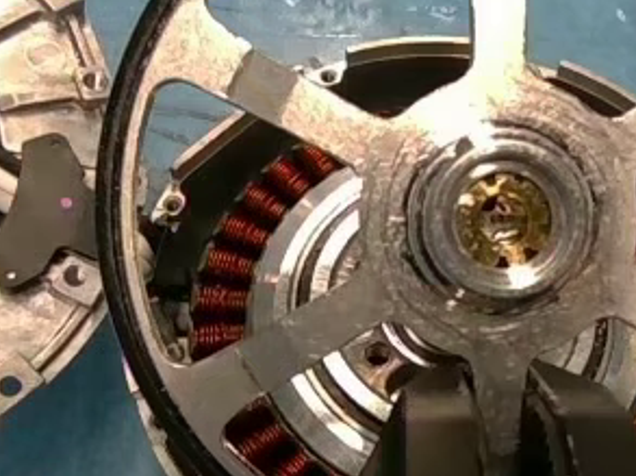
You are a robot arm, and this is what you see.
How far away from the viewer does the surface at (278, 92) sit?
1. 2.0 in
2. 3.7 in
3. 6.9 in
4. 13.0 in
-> 2
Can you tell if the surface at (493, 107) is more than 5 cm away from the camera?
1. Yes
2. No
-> 1
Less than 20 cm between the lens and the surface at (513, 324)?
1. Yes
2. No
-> 1
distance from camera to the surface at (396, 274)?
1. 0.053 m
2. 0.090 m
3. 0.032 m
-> 2
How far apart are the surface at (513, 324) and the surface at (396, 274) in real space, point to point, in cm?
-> 1.4 cm.
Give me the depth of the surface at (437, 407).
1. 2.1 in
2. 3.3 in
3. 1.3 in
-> 2
